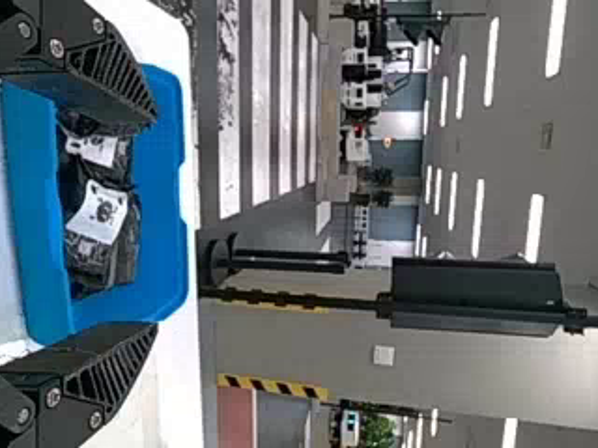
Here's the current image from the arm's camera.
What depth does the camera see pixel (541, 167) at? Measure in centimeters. 417.7
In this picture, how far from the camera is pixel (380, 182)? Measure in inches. 465.7
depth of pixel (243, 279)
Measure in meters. 3.021
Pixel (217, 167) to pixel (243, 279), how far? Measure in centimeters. 85.2
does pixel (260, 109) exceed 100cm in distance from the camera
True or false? True
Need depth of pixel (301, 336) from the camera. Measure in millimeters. 2722
